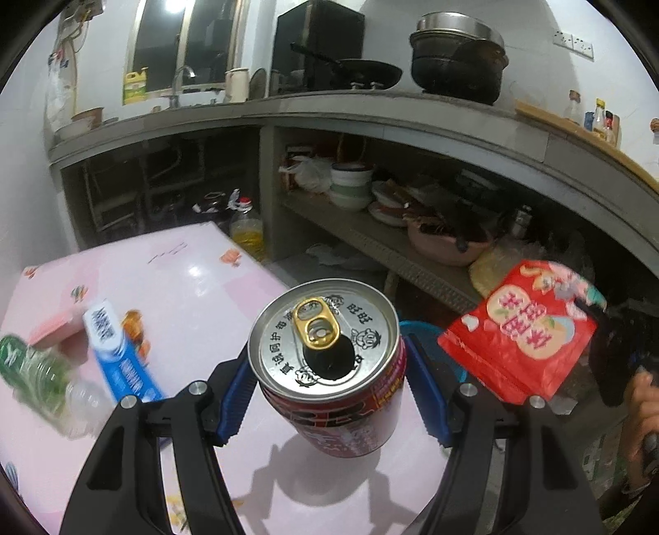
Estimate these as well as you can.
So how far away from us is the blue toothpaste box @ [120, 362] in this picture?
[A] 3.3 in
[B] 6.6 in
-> B
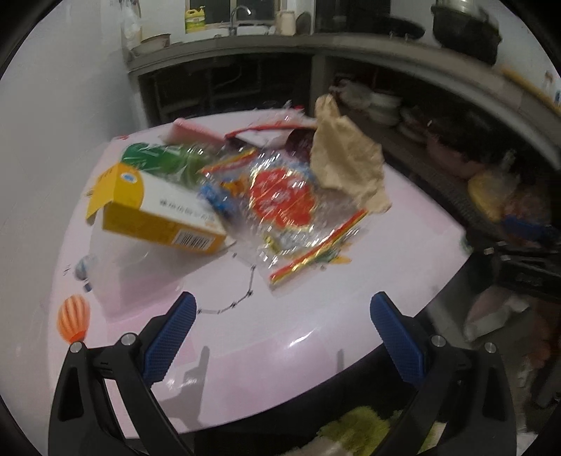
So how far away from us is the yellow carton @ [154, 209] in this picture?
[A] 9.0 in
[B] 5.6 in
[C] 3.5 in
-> B
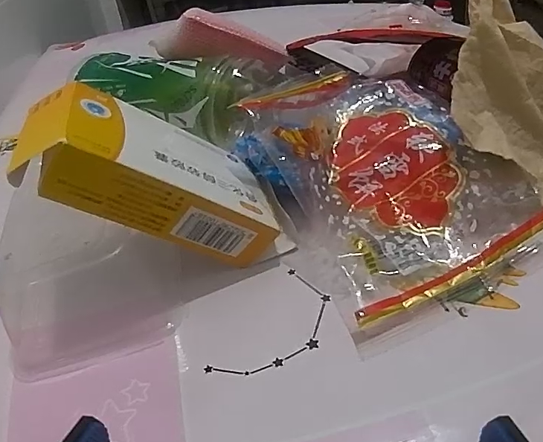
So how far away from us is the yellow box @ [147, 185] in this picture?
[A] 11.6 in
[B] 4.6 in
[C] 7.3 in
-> C
